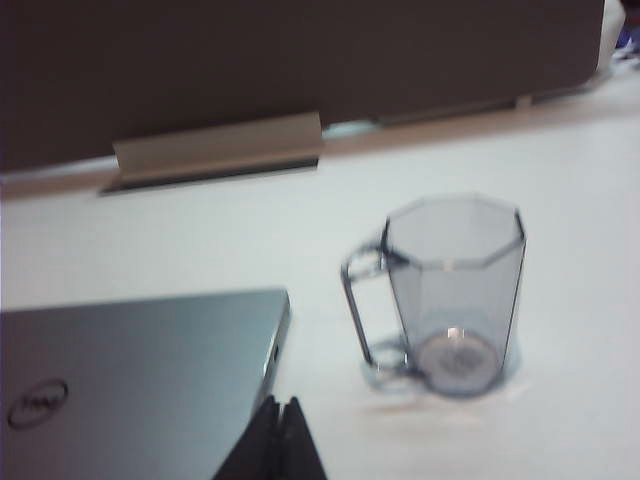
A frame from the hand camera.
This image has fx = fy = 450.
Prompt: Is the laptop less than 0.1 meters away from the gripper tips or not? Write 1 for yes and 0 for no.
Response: 0

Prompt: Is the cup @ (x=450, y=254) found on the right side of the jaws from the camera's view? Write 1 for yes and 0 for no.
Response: 1

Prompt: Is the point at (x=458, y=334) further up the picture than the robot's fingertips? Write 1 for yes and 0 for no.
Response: 1

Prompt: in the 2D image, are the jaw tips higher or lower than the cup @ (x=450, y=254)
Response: lower

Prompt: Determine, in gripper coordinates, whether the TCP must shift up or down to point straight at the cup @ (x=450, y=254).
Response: down

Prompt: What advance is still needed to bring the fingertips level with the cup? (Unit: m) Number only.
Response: 0.195

